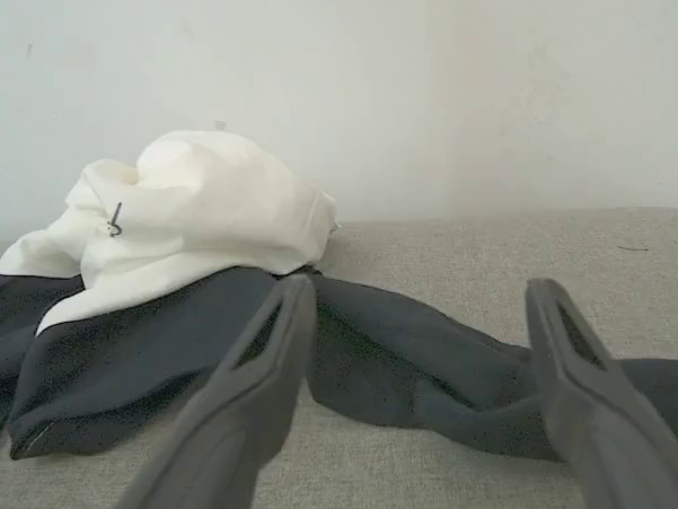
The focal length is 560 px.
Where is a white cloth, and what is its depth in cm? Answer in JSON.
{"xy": [202, 211], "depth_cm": 27.9}
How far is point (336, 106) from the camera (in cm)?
51.2
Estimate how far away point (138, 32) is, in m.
0.473
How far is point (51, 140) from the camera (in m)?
0.525
